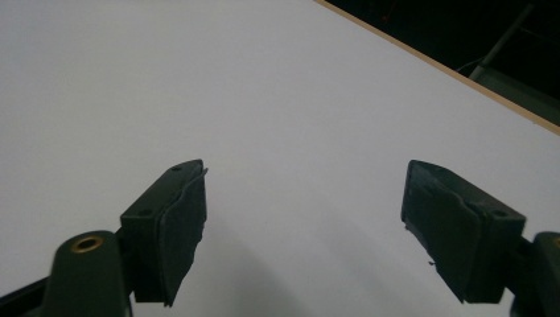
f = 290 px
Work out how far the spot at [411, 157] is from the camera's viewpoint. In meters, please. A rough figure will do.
0.22
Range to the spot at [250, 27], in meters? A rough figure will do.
0.33
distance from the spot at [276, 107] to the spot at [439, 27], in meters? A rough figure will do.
1.71
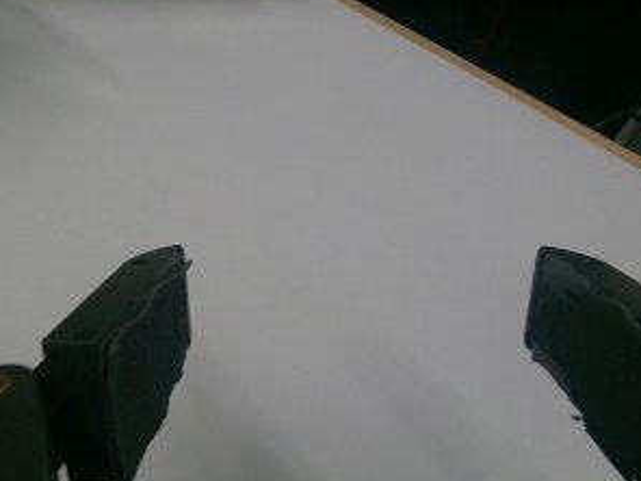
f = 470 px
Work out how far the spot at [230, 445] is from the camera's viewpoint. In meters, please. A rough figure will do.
0.13
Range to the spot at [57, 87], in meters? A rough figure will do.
0.25
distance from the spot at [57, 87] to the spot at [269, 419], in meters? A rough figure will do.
0.21
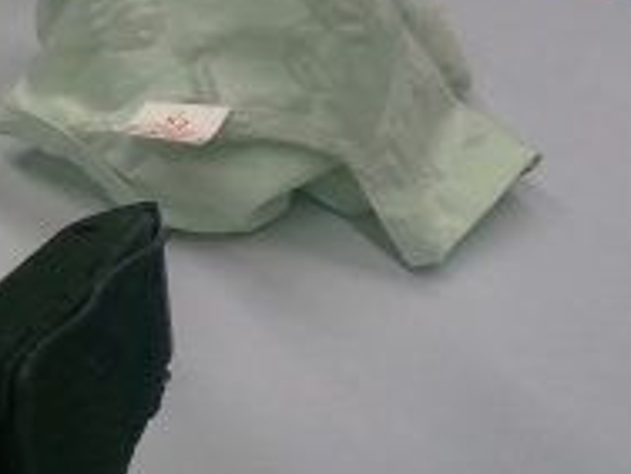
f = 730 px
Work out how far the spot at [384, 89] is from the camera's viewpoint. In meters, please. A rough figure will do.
0.20
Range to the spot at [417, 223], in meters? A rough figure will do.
0.21
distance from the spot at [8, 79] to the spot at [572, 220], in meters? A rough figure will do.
0.20
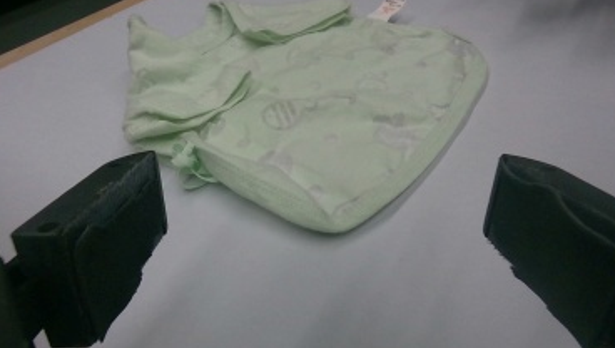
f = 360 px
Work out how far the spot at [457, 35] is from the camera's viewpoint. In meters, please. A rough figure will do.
0.27
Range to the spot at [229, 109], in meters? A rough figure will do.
0.23
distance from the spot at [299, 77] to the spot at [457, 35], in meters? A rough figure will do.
0.12
